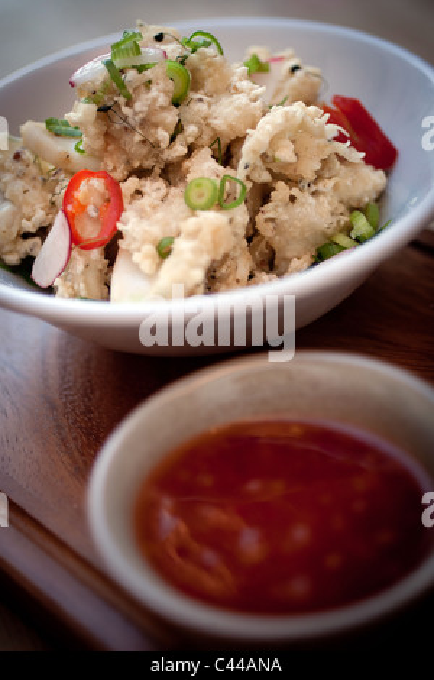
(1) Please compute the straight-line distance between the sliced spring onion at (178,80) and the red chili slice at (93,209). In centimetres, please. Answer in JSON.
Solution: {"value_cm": 4.6}
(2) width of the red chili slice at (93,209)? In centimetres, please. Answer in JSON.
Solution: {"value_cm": 1.7}
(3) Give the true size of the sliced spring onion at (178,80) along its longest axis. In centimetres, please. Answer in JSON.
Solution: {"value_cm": 1.3}
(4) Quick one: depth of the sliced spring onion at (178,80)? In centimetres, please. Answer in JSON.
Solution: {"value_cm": 33.9}
